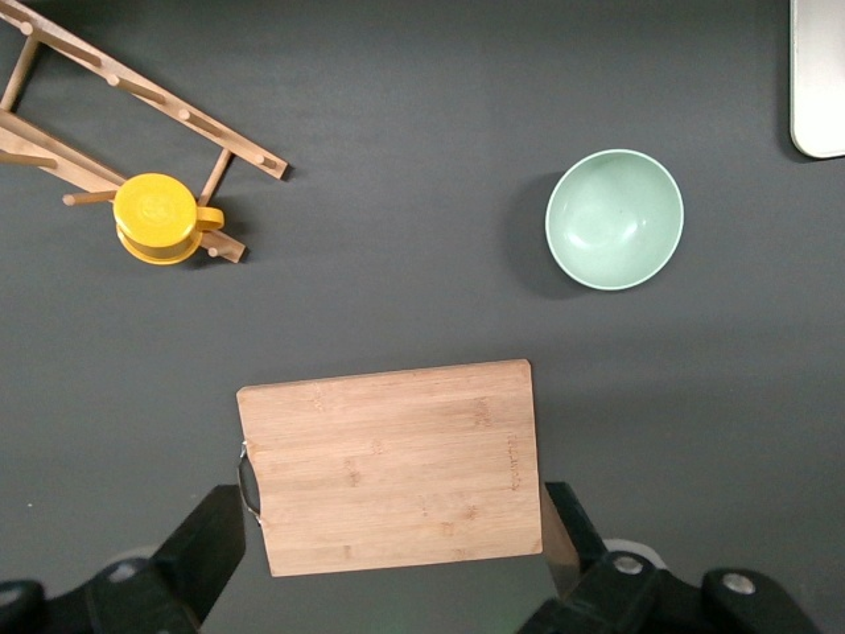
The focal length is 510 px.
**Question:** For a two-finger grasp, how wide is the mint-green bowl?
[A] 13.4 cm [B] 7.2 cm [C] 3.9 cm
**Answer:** [A]

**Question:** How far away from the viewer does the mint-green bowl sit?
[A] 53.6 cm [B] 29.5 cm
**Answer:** [A]

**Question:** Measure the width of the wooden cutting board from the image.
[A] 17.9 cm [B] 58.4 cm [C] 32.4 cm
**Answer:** [C]

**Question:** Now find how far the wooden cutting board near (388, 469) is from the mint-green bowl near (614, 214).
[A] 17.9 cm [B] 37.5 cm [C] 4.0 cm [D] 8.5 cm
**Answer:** [B]

